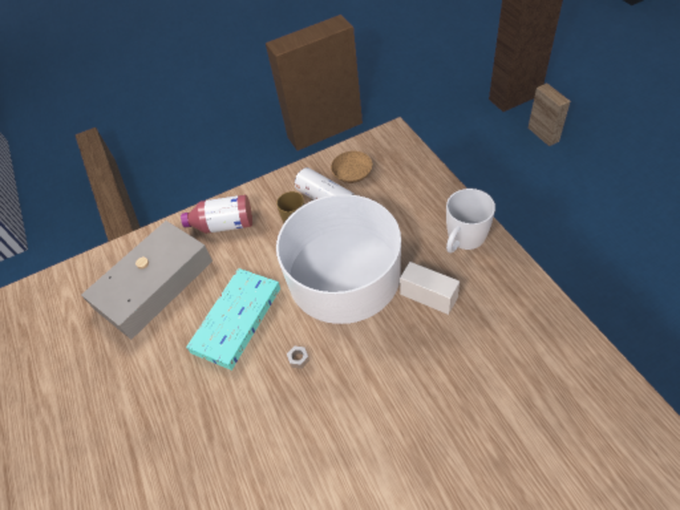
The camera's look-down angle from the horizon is 53°.
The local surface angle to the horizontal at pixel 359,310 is 88°.
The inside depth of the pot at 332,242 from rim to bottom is 10.0 cm.
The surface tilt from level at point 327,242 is 2°.
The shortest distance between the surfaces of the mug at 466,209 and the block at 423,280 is 6.0 cm.
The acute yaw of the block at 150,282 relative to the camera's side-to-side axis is 52°.
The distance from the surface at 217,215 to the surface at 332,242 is 23.3 cm.
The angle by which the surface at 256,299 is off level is 1°.
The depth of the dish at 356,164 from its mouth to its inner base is 1.8 cm.
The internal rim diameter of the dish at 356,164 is 8.7 cm.
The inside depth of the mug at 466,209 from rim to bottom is 8.0 cm.
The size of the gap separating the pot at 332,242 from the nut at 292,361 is 6.4 cm.
